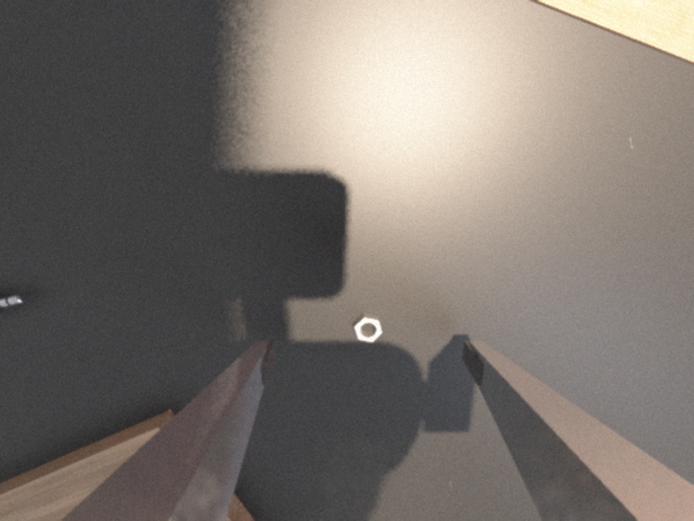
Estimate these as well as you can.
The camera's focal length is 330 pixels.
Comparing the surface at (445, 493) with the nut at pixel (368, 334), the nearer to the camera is the nut at pixel (368, 334).
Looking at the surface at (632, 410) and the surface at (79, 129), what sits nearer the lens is the surface at (79, 129).
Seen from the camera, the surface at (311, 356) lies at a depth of 140 millimetres.
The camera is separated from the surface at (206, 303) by 133 millimetres.
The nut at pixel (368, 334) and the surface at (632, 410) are 126 millimetres apart.
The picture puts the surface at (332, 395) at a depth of 146 millimetres.
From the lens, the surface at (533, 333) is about 137 millimetres away.
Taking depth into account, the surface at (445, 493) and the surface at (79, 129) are 218 millimetres apart.
